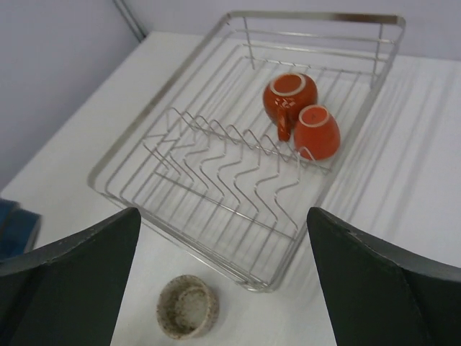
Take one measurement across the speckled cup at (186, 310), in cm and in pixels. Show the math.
Real span ≈ 7.5 cm
Endpoints: (164, 288), (208, 331)
Apparent span = √((208 − 164)² + (331 − 288)²) = 62 px
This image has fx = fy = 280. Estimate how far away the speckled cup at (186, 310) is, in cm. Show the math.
Depth = focal length × real span / apparent span = 280 × 7.5 / 62 = 33.9 cm
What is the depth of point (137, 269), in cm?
42.7
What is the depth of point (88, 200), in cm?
53.8
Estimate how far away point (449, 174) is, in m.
0.354
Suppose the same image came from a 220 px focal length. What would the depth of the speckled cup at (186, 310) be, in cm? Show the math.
Depth = focal length × real span / apparent span = 220 × 7.5 / 62 = 26.6 cm
